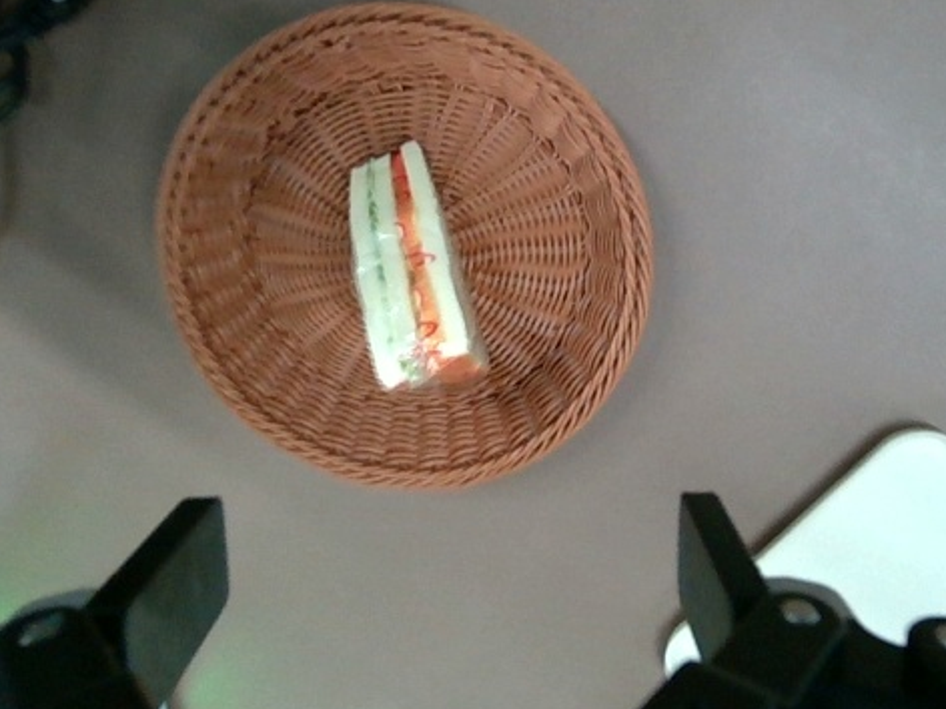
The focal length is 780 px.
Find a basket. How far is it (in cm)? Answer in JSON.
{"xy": [562, 117], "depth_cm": 44.5}
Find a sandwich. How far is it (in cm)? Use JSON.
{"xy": [413, 267], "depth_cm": 43.6}
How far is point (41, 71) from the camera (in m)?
0.499
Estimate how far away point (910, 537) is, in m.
0.528
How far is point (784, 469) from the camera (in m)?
0.526
